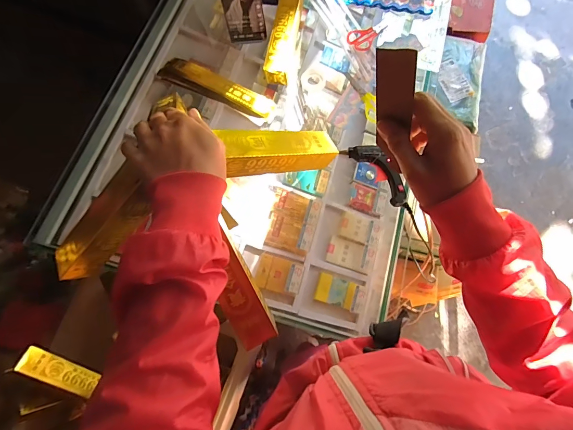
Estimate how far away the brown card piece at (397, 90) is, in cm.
29.8
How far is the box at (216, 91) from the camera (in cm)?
64.5
